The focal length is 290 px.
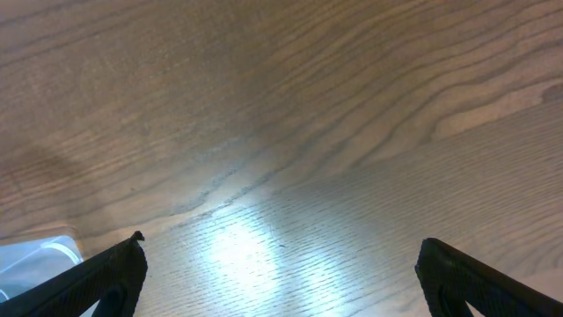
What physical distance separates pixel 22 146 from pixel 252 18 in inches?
9.79

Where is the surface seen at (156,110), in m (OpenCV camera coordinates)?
(-0.112, -0.043, 0.261)

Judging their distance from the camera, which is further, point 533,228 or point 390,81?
point 533,228

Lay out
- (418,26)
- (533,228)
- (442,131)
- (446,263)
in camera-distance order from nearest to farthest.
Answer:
1. (446,263)
2. (418,26)
3. (442,131)
4. (533,228)

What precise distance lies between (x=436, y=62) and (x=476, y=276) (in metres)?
0.231

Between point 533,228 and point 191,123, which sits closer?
point 191,123

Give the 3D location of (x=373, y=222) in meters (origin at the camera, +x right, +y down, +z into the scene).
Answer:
(0.095, 0.065, 0.287)

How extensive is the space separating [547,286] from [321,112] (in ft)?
1.021

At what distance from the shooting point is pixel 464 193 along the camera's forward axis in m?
0.279

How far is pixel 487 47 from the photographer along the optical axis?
24.5 centimetres

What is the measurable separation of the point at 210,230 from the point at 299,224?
90 mm

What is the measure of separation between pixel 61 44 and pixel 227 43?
14.6 centimetres

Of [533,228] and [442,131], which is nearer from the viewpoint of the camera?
[442,131]

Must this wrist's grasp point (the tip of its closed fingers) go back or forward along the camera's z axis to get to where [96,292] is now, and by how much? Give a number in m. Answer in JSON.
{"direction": "back", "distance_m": 0.021}

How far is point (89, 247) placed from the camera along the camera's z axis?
0.297 meters

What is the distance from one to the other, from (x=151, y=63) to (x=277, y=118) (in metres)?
0.121

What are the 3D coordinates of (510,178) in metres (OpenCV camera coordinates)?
(0.225, 0.020, 0.274)

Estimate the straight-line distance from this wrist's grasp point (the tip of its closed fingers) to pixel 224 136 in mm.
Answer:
187

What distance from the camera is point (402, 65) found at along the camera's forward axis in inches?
9.82

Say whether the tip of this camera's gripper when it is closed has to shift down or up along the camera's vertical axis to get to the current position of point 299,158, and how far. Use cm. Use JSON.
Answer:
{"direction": "up", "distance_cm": 3.4}

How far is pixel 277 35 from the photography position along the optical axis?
0.244 m

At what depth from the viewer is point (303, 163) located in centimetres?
27.2

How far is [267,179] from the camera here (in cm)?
27.6

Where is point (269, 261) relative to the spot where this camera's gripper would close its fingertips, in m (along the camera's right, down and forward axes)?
(-0.009, 0.075, 0.204)

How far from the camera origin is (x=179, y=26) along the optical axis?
0.243 meters

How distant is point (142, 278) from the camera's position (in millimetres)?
98

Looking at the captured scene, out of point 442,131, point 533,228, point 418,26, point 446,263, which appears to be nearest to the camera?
point 446,263
